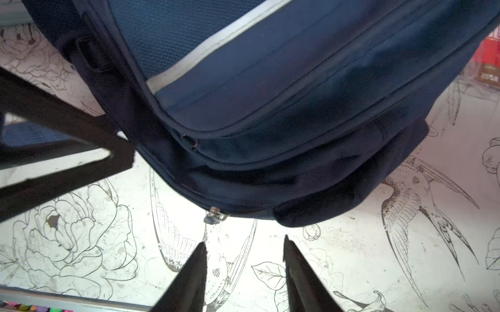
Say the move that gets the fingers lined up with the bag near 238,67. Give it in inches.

left by 0.1 in, then up by 3.2 in

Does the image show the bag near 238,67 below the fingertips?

no

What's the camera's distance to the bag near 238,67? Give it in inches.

4.2 in

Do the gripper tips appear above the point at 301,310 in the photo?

yes

